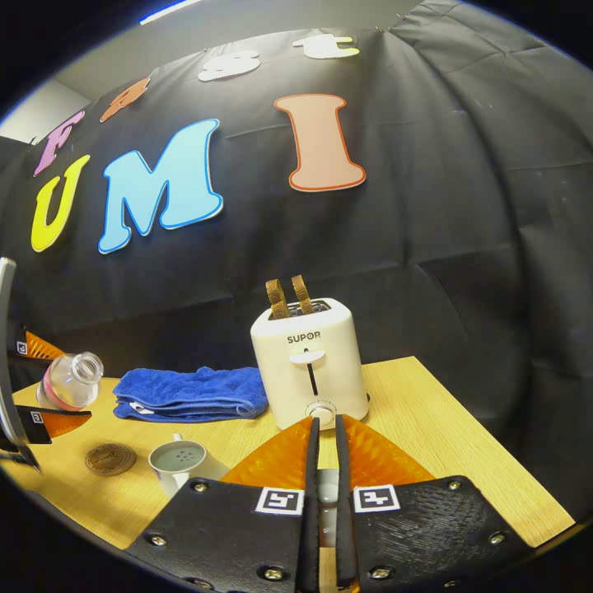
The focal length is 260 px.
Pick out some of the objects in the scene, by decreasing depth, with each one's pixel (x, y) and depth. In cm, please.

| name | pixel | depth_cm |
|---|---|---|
| blue letter M | [183, 168] | 45.0 |
| blue towel | [205, 394] | 37.7 |
| white toaster | [309, 365] | 28.2 |
| white cup | [176, 461] | 17.2 |

